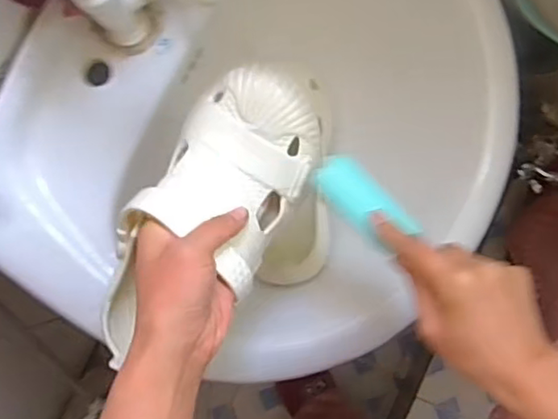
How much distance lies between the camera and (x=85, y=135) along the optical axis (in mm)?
617

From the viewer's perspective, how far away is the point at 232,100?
1.570 feet

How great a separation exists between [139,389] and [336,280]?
268mm

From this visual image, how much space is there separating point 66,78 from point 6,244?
15.7cm

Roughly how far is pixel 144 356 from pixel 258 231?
12.6cm

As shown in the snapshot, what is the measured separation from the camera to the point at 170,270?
42.4 centimetres

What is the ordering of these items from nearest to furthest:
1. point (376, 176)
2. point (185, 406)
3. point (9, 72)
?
point (185, 406) → point (9, 72) → point (376, 176)

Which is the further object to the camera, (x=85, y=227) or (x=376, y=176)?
(x=376, y=176)

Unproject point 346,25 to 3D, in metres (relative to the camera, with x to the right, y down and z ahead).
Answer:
(0.077, -0.203, 0.675)

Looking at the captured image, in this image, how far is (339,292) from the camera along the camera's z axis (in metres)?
0.631

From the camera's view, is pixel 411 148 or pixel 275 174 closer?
pixel 275 174

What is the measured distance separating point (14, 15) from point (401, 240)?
1.231ft

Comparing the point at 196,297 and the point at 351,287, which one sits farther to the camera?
the point at 351,287

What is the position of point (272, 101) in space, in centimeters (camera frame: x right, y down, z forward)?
(-0.2, -8.1, 47.1)

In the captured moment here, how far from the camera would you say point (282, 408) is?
1.282 m

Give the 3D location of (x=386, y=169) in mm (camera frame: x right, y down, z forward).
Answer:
(123, -44, 676)

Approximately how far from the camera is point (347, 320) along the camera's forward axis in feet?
2.047

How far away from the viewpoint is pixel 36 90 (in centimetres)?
60.4

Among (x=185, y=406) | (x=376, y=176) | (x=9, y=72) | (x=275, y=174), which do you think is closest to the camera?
(x=185, y=406)

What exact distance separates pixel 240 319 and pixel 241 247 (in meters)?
0.174

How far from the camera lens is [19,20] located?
0.576m

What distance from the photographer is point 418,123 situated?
64.6cm

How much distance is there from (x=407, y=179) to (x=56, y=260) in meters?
0.348
